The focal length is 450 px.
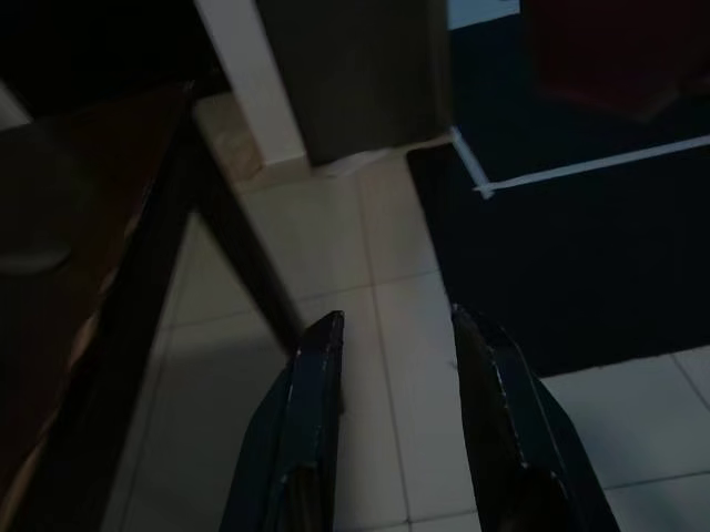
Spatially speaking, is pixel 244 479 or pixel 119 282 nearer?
pixel 244 479

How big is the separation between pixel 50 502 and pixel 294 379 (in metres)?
0.17

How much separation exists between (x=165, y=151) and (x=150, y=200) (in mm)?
60

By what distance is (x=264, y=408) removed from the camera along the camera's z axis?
0.255 ft

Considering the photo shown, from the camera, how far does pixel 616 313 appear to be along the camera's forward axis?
0.90m

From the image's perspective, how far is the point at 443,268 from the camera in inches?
42.61

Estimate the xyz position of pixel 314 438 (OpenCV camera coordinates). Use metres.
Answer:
(-0.007, 0.026, 0.068)

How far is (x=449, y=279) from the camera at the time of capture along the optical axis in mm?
1052

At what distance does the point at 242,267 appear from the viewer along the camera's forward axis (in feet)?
1.93

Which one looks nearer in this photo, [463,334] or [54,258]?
[463,334]

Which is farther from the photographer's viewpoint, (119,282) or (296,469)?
(119,282)

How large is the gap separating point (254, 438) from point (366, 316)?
3.157 ft

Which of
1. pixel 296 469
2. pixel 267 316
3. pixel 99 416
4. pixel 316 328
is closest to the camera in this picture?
pixel 296 469

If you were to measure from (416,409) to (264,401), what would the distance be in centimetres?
82.2

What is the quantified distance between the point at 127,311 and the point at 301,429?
0.23 m

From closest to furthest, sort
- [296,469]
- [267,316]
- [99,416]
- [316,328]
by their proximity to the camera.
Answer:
1. [296,469]
2. [316,328]
3. [99,416]
4. [267,316]

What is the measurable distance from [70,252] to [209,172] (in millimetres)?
199

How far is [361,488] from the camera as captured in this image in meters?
0.78

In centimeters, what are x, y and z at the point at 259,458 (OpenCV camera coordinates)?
(-1.5, 2.9, 6.8)

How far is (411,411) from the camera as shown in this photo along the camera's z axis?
2.800 ft

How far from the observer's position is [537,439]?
69 millimetres

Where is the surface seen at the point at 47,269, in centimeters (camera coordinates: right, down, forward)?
(-19.0, 0.3, 27.5)

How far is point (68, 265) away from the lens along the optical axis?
273mm
